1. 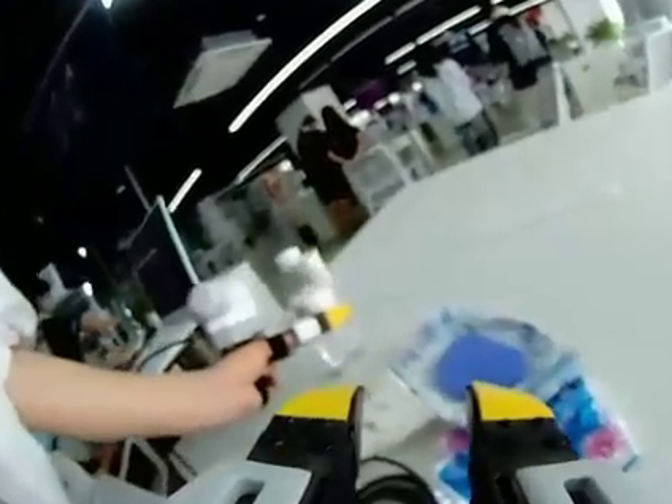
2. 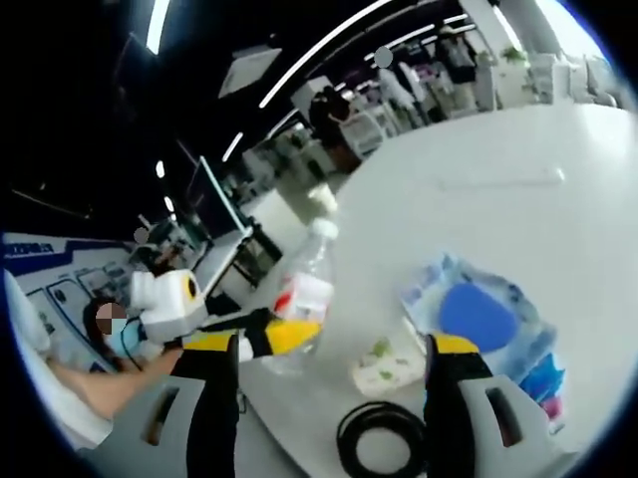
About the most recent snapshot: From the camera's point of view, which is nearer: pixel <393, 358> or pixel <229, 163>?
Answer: pixel <393, 358>
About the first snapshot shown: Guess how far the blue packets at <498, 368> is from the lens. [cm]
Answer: 27cm
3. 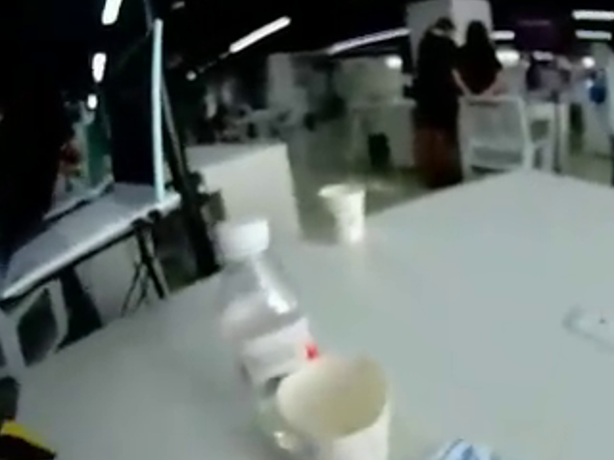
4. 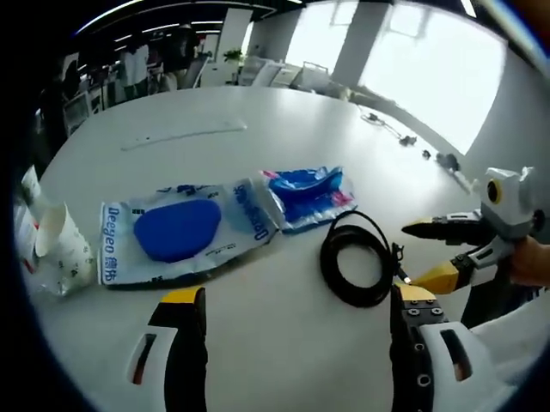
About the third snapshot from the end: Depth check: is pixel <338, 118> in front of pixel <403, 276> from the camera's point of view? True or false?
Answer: false
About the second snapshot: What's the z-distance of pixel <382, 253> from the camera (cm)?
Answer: 40cm
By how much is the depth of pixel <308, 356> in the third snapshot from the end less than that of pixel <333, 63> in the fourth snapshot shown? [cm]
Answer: 195cm
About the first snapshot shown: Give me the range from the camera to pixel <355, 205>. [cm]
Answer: 357cm
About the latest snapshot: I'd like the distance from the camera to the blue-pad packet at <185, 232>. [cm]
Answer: 17cm
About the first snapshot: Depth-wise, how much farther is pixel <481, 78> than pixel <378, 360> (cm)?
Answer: 237cm
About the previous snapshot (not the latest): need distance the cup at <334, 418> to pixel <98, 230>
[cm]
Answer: 41cm
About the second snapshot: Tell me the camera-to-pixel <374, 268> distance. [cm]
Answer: 38cm
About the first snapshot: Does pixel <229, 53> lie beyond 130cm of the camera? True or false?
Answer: true
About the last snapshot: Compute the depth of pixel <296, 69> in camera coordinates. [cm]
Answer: 280cm
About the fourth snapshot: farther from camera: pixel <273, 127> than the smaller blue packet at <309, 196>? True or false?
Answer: true
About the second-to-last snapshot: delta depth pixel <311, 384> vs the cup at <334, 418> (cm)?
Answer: 3cm
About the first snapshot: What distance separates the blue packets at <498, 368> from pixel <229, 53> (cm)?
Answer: 338cm
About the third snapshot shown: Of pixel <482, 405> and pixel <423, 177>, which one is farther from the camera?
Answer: pixel <423, 177>
